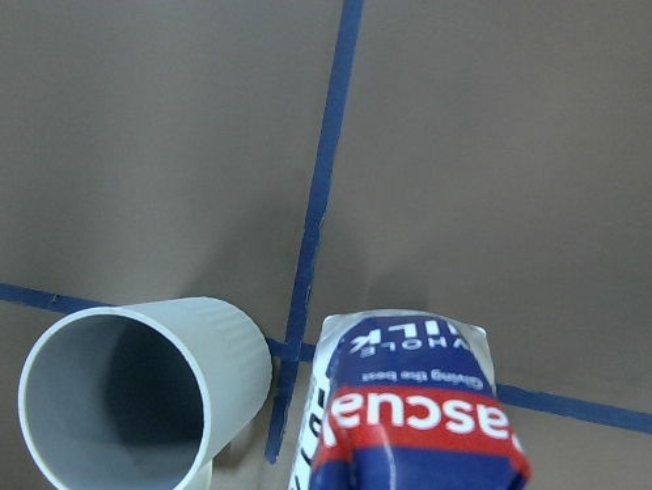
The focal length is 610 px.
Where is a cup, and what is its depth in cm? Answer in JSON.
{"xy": [138, 392], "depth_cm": 31.8}
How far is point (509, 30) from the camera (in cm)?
29.0
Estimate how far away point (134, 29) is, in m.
0.32
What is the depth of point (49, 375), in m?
0.26
